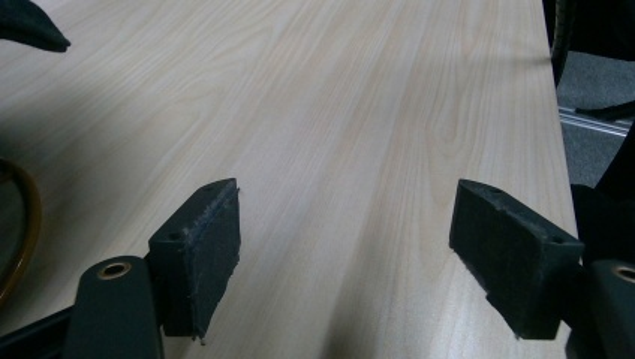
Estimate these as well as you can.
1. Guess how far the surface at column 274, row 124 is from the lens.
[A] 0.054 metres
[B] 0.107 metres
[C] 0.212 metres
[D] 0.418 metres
C
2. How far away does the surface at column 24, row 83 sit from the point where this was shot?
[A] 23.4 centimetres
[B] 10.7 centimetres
A
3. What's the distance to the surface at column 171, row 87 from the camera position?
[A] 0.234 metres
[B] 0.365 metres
A
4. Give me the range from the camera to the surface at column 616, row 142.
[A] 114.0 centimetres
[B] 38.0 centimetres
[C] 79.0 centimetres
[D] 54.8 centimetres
A
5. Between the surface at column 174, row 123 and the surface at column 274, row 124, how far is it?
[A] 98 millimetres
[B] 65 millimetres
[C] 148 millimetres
B
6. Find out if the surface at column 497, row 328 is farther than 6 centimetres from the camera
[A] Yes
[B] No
A
